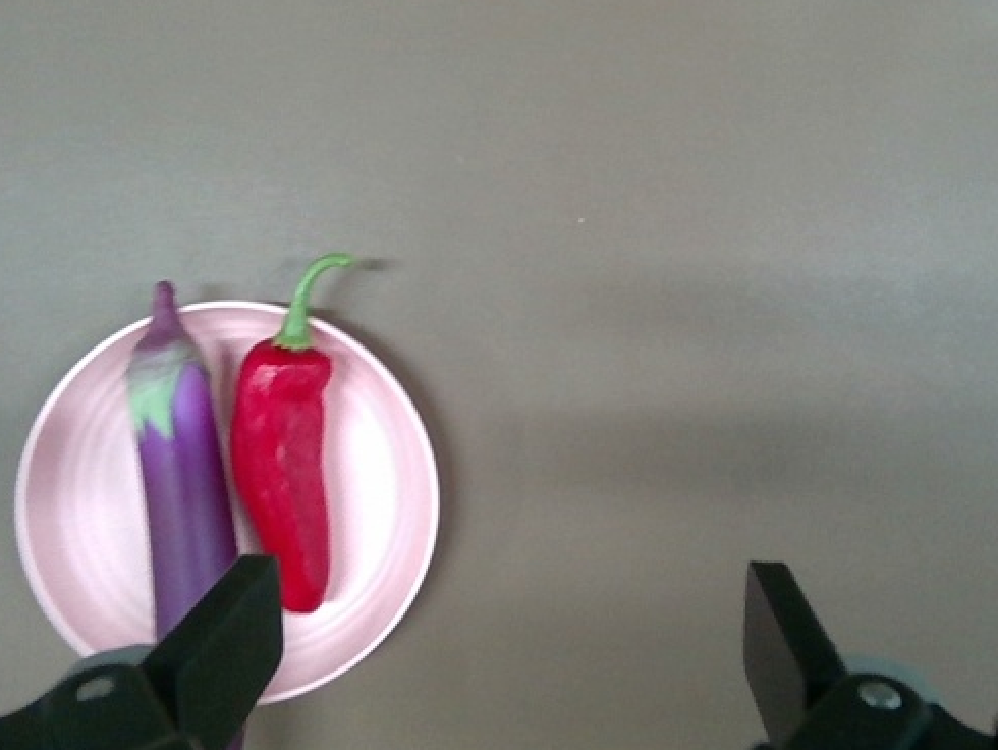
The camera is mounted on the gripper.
**Question:** Which side of the fingers is the red chili pepper near <280, 422> on, and how far over? Reply in plain English.
**Answer:** 4.8 in to the left to line up with the red chili pepper near <280, 422>.

**Question:** How far apart are the fingertips and the purple eggplant? Reply in plain English.
**Answer:** The purple eggplant is 9.9 in away.

**Question:** I need to line up with the pink plate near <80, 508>. How far sideways? Reply in plain English.
**Answer:** Something like 9.1 in to the left.

